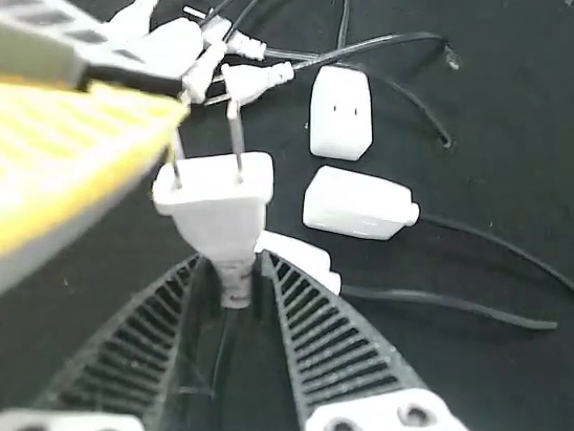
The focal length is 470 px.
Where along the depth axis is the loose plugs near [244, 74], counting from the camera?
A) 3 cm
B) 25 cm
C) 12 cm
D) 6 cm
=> B
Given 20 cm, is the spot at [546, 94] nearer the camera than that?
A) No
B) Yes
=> A
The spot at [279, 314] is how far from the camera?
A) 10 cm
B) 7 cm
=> A
